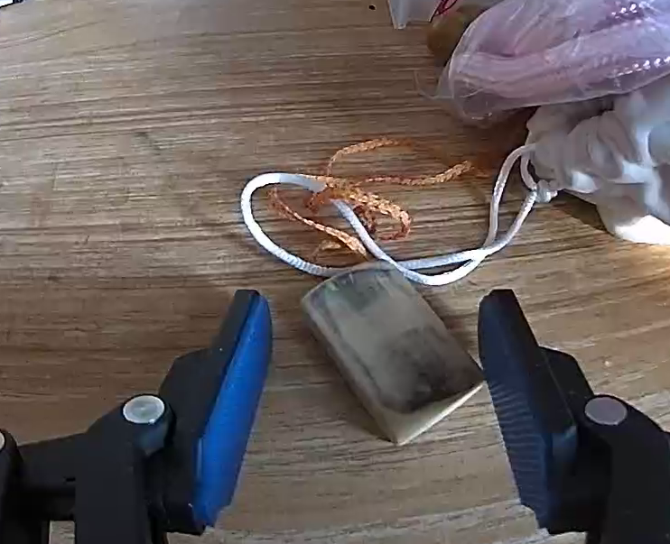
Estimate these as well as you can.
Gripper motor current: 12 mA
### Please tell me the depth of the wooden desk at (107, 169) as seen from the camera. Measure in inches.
around 6.5 in

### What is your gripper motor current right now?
My gripper motor current reads 12 mA.

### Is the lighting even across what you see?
No, some parts of the scene are brightly lit while others are in shadow.

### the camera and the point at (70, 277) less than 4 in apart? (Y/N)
N

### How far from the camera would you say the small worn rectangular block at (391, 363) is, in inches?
around 4.6 in

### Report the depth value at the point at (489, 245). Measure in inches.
around 5.8 in

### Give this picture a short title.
Gripper over a worn block

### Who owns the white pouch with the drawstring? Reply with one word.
Unknown

